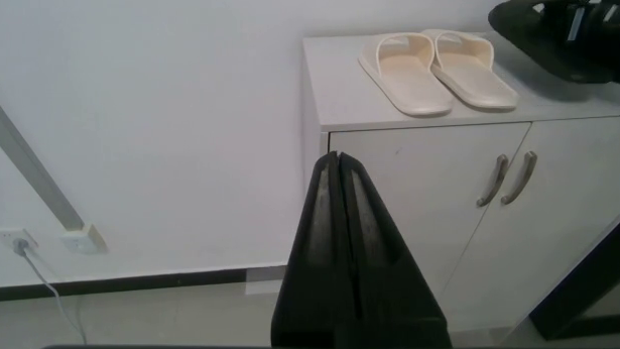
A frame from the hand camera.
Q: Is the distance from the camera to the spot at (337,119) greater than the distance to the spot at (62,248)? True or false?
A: False.
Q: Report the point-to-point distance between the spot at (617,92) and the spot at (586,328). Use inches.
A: 28.7
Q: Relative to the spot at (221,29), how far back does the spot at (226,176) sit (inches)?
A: 7.6
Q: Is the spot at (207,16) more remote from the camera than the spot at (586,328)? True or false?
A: False.
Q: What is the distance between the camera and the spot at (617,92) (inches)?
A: 16.6
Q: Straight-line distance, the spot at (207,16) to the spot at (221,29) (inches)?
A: 1.1
